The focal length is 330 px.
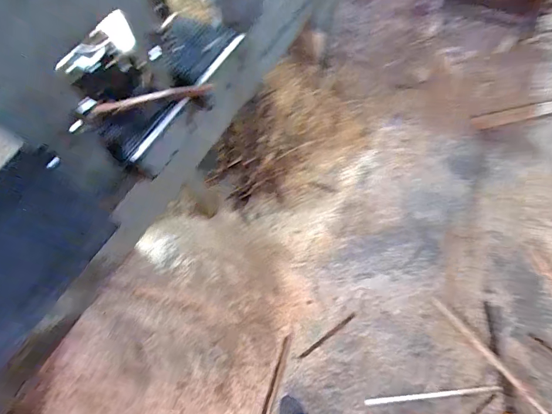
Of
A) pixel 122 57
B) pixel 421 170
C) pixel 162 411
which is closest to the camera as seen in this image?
pixel 122 57

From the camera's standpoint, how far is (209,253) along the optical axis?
1118 millimetres

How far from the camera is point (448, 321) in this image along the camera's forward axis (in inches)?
50.66

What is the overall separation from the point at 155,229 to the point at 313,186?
699 mm

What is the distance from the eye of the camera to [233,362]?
115.1 cm

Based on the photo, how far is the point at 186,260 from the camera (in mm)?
1055

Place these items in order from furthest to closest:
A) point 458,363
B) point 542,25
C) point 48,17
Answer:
point 542,25 > point 458,363 > point 48,17

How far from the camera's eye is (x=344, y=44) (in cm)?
161.1

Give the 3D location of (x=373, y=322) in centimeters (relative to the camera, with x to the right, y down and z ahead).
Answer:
(36.8, 43.8, 128.0)

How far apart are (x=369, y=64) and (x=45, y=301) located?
163.4 centimetres

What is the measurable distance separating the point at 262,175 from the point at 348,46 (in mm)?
787

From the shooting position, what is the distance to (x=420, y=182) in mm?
1497

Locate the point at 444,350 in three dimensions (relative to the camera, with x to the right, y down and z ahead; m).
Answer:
(0.618, 0.528, 1.251)

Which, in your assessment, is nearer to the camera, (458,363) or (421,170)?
(458,363)

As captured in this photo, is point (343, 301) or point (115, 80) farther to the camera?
point (343, 301)

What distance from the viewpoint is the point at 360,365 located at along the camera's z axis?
123.3cm

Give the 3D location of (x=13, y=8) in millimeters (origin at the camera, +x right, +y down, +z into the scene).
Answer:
(-372, -281, 461)

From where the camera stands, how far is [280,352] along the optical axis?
1.232 meters

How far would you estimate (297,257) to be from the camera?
1.357m

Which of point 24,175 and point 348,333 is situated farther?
point 348,333

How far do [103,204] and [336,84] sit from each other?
126.9cm

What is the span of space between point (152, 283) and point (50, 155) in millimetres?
514

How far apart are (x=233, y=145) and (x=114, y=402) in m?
0.951
